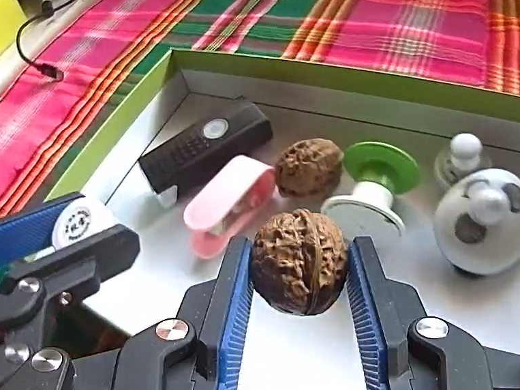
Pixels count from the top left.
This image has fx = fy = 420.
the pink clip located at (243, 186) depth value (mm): 174
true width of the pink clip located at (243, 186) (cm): 2.4
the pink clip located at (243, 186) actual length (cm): 4.7
